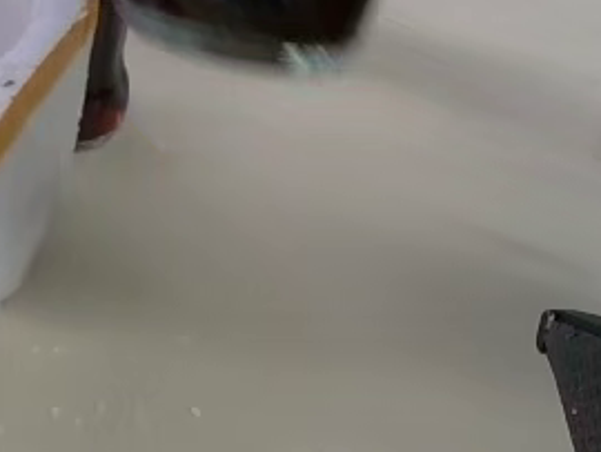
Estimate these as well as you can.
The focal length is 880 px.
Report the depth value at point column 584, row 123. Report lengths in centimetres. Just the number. 49.0
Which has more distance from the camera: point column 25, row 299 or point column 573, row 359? point column 25, row 299
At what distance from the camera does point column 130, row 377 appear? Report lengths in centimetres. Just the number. 30.6
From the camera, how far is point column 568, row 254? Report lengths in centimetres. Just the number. 40.8
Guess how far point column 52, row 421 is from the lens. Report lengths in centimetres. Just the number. 28.6
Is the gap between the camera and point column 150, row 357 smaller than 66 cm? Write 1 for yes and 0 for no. 1
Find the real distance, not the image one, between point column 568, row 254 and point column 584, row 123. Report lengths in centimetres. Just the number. 11.0
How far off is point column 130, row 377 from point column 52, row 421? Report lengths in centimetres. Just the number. 3.3
